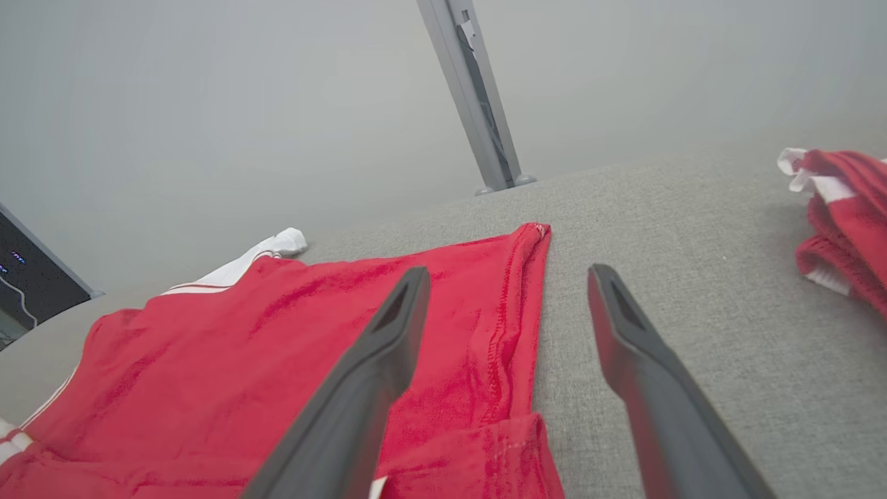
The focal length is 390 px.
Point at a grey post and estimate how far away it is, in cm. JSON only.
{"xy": [463, 58], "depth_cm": 60.0}
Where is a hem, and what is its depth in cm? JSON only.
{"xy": [512, 306], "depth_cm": 21.5}
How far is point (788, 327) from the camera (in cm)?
17.2
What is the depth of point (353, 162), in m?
0.697
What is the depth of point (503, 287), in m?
0.229
